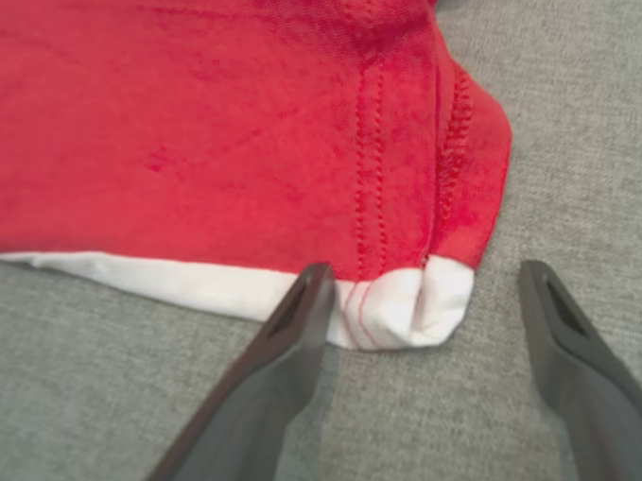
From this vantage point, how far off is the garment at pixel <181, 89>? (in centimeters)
Approximately 12.8 cm

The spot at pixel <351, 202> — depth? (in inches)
Approximately 4.1 in

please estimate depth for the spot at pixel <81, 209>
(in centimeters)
Approximately 12.5 cm

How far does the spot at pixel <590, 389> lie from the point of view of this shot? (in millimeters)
Approximately 66 mm

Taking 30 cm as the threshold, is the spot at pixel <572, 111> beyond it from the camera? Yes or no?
No

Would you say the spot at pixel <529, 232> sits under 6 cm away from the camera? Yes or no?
No

